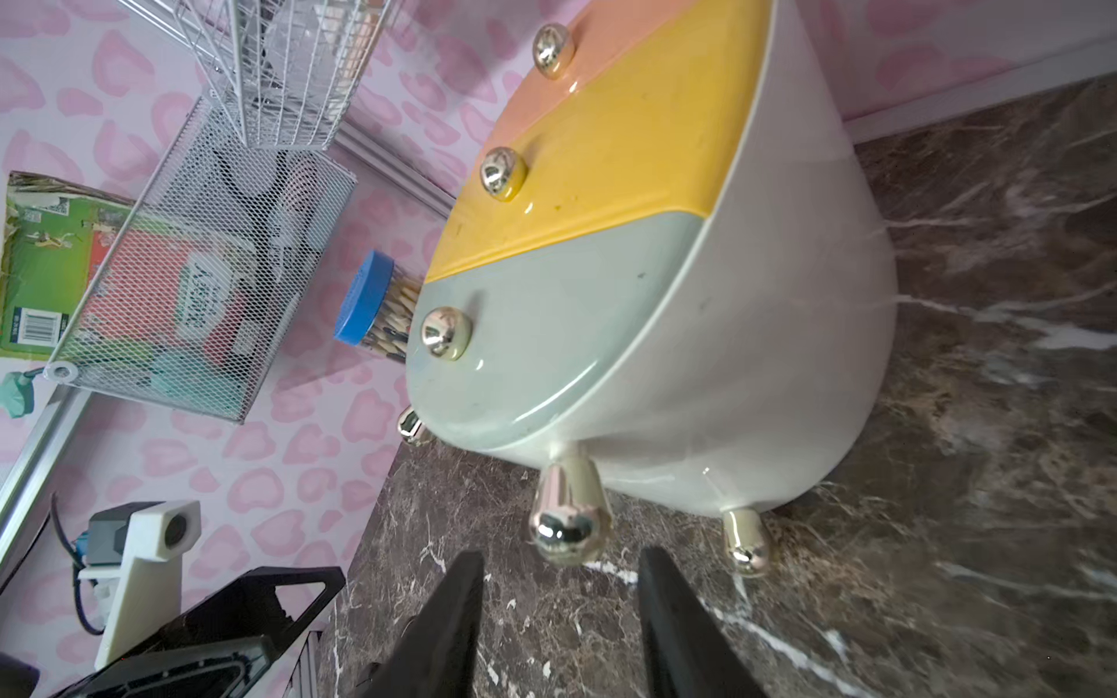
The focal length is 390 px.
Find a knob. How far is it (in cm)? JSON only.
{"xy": [564, 481], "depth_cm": 10.6}
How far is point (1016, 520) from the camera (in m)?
0.152
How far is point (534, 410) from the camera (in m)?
0.112
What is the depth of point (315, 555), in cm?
67.2
